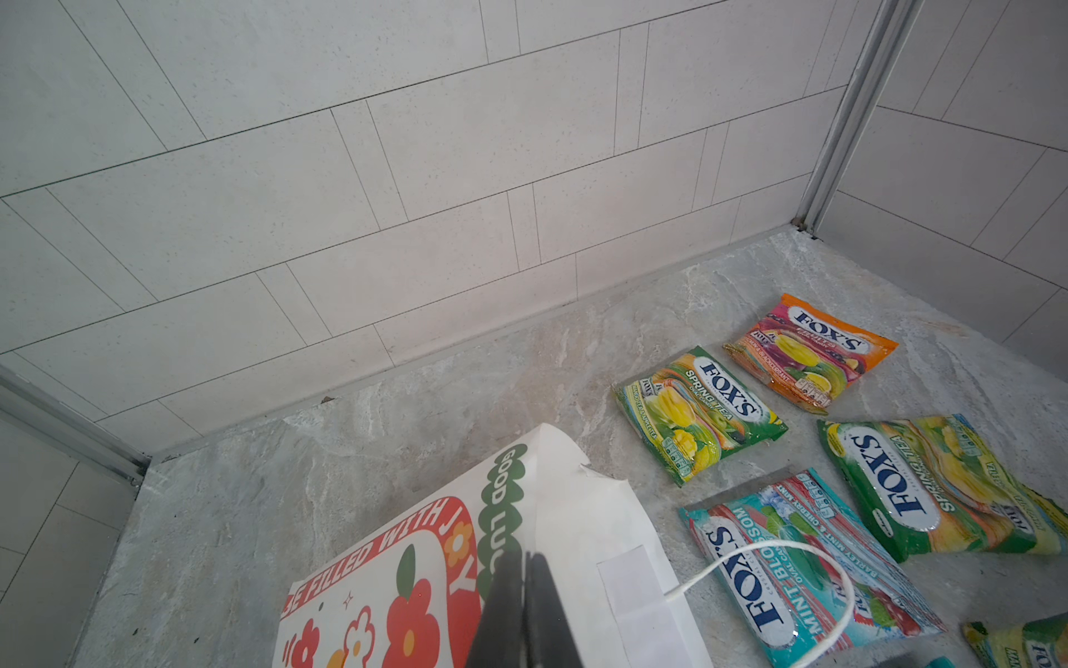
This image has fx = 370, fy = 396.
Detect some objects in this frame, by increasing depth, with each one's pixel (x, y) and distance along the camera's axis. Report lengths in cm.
- blue candy packet: [789, 598], 30.0 cm
- green candy packet: [691, 412], 42.3 cm
- orange candy packet: [808, 355], 44.8 cm

